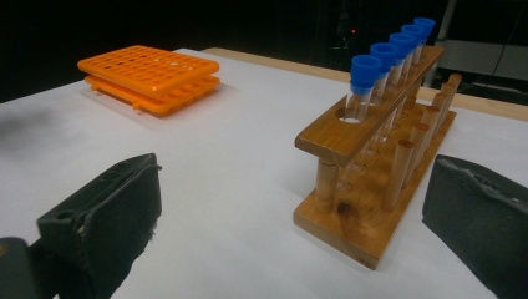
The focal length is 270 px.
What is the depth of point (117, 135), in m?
0.351
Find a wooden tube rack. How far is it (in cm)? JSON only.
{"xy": [340, 214], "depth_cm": 20.4}
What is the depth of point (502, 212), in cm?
6.2
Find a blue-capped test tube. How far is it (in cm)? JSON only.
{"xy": [365, 66], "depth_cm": 15.1}
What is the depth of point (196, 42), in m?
1.492
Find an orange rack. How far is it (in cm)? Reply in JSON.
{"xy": [160, 79], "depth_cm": 37.8}
